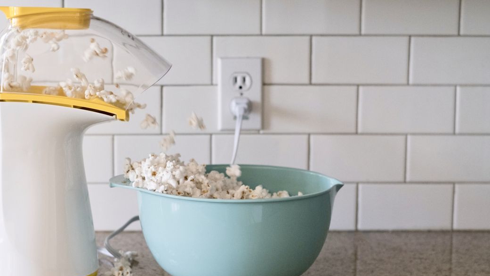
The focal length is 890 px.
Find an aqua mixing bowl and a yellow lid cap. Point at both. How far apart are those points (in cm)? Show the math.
Aqua mixing bowl: at (238, 236), depth ≈ 105.5 cm
Yellow lid cap: at (46, 17), depth ≈ 107.9 cm
Offset across the image ≈ 34.9 cm
Depth offset = 107.9 − 105.5 = 2.4 cm
Distance = √(offset across the image² + depth offset²) = √(34.9² + 2.4²) = 35.0 cm
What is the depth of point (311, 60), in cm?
143.6
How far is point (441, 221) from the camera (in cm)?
147.4
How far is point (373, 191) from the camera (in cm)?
146.4
